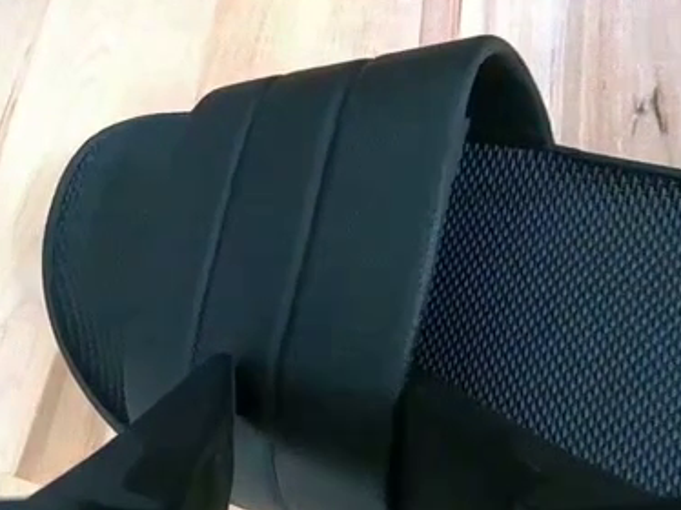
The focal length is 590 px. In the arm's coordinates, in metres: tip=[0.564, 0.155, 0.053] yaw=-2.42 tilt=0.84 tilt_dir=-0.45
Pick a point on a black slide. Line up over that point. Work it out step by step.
Black slide: pixel (346, 228)
Going straight down, the gripper lands at: (310, 376)
Gap right in the image ~ 0.011 m
Gap up in the image ~ 0.024 m
Image right, in the arm's axes = (cos(yaw), sin(yaw)) = (cos(-2.42), sin(-2.42)) = (-0.751, -0.661)
Image up, in the arm's axes = (-sin(yaw), cos(yaw)) = (0.661, -0.751)
Move = gap right * image right + gap up * image up = 0.011 * (-0.751, -0.661) + 0.024 * (0.661, -0.751) = (0.008, -0.025) m
Goal = tip + move = (0.564, 0.155) + (0.008, -0.025) = (0.572, 0.130) m
Distance to move = sqrt(0.008**2 + (-0.025)**2) = 0.026 m
Lined up before the move (within 0.02 m)? 0.026 >= 0.02, so no
